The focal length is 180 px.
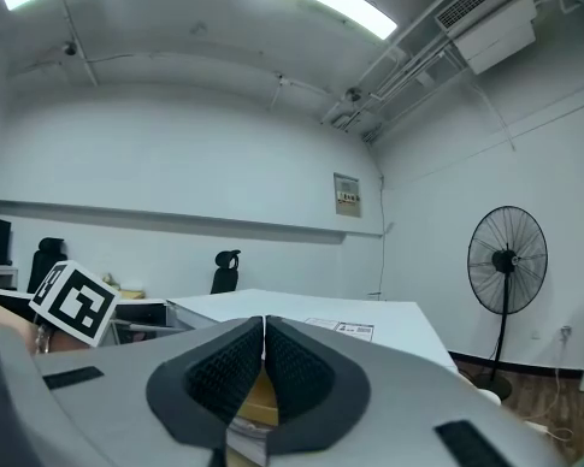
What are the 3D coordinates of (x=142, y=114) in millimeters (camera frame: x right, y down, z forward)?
(-1572, -1273, 1312)

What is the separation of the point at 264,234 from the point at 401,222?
1.939 metres

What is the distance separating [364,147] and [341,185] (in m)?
1.001

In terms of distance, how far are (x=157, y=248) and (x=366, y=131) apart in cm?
337.2

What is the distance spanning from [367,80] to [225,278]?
110.16 inches

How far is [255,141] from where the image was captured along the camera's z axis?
6.200 feet

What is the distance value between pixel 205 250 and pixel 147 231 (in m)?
0.606

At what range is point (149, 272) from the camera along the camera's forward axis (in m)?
1.396

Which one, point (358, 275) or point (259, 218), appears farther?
point (358, 275)

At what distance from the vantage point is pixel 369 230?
2557 millimetres

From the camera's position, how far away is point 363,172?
8.667ft

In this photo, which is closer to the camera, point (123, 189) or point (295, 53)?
point (123, 189)

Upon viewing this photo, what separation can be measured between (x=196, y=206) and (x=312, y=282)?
5.126 feet

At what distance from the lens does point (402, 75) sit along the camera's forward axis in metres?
1.586

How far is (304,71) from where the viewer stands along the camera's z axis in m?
1.775

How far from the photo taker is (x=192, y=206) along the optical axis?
152.9 cm

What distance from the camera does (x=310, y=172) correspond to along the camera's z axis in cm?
218.2

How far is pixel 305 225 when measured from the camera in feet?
6.802

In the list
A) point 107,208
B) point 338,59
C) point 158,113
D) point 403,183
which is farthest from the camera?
point 403,183

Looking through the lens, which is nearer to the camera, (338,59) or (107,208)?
(107,208)

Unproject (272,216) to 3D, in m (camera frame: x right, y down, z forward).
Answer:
(-0.202, -0.185, 1.901)

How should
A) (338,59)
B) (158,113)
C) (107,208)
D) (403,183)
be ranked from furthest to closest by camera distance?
(403,183) > (338,59) > (158,113) > (107,208)

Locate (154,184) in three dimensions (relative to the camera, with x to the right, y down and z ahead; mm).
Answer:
(-1281, -451, 1372)
